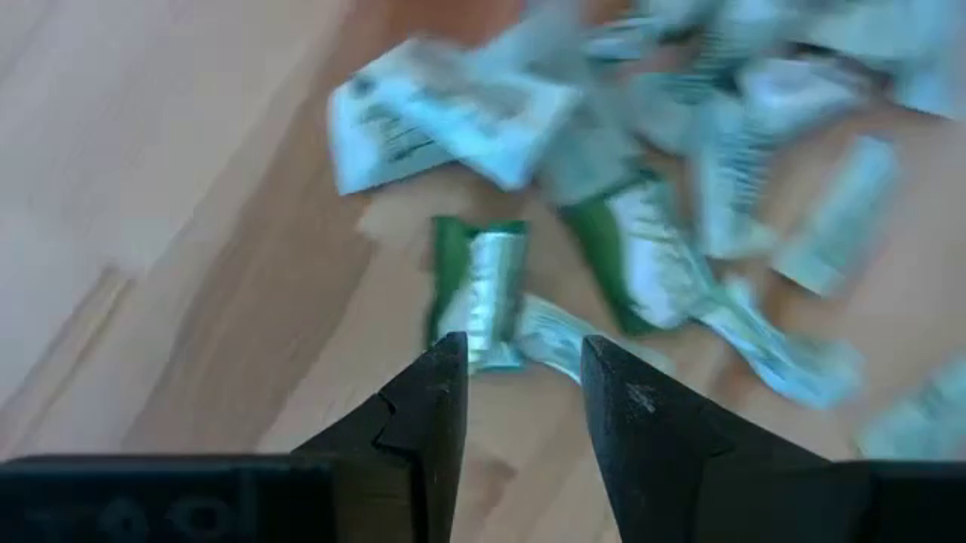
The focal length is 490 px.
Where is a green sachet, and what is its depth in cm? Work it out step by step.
Pixel: (480, 254)
Edge pixels: (473, 373), (480, 228)
Size in the image = √((480 - 473)² + (373 - 228)²) = 145 px
True size ≈ 4.6 cm
Distance from the camera = focal length × true size / size in the image = 490 × 4.6 / 145 = 15.5 cm
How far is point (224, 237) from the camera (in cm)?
15.3
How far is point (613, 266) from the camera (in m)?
0.165
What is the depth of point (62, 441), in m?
0.144
